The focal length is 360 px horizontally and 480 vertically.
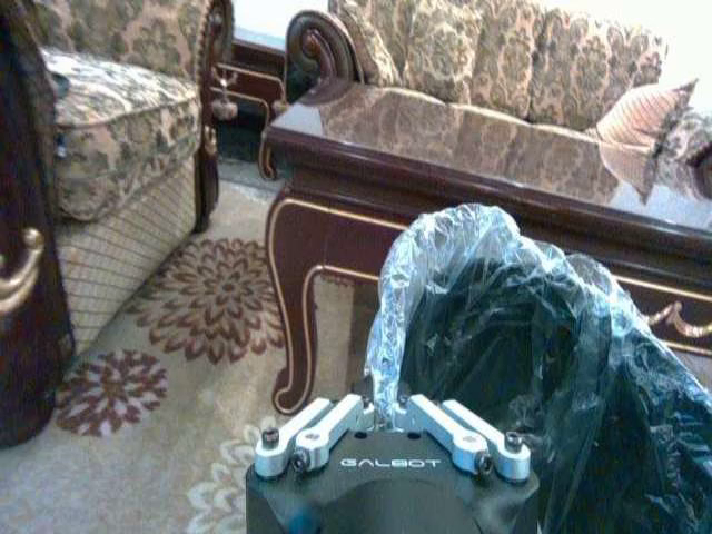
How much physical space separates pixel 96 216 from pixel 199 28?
61.5 cm

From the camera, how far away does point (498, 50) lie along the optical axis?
2.14 metres

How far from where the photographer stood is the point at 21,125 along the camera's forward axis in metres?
0.56

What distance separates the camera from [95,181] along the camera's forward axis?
722 mm

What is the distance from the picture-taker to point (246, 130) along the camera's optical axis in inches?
73.10

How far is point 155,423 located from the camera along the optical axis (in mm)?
778

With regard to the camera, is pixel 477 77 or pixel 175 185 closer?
pixel 175 185

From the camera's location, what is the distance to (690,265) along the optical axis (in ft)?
2.28

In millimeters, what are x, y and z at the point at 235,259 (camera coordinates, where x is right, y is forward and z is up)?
(-454, 1306, 26)

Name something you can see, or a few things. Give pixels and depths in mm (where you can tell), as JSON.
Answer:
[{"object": "curved table leg", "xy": [292, 324], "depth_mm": 772}, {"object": "trash bin", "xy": [534, 366]}]

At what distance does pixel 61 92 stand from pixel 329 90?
0.60 metres

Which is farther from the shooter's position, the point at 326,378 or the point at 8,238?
the point at 326,378

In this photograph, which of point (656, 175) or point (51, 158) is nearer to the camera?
point (51, 158)

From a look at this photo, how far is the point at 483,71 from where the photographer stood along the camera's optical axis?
2144mm

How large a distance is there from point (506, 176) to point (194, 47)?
99.6cm

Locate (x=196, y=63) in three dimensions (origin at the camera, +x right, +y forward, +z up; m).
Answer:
(-0.517, 1.131, 0.485)

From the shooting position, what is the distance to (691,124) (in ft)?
5.80

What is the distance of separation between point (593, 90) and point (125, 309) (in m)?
2.52
